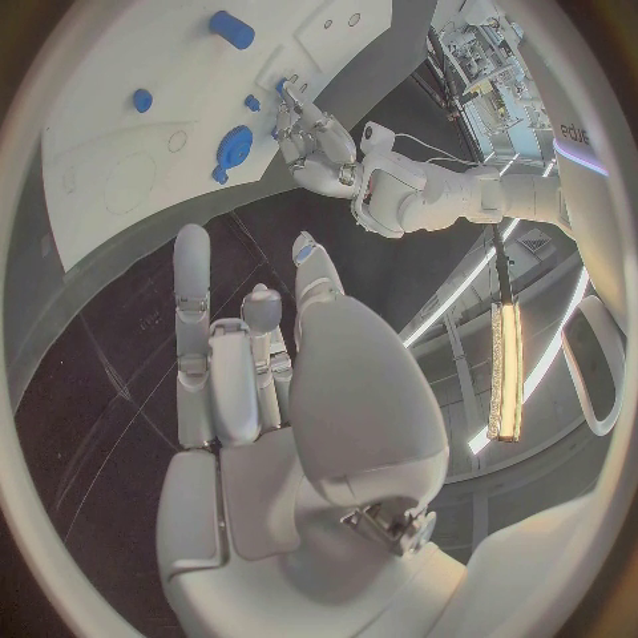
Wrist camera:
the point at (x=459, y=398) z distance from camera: 79 inches.
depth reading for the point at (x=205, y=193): 10 inches.
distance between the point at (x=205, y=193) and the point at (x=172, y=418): 26 inches.
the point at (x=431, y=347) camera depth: 105 inches.
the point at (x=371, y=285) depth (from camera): 46 inches.
